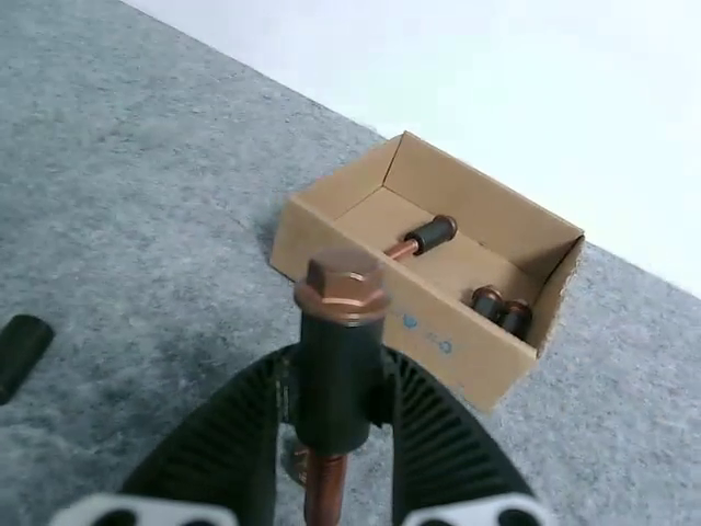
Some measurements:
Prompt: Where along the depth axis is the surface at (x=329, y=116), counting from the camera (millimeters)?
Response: Its depth is about 473mm.

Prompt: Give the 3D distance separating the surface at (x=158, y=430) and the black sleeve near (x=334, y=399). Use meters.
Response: About 0.133m, straight-line.

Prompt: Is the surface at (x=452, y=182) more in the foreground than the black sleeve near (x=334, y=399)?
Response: Nope

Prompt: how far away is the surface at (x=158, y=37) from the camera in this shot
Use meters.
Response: It's about 0.489m away.

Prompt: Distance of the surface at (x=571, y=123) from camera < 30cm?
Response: Nope

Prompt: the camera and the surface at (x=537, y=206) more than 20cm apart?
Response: Yep

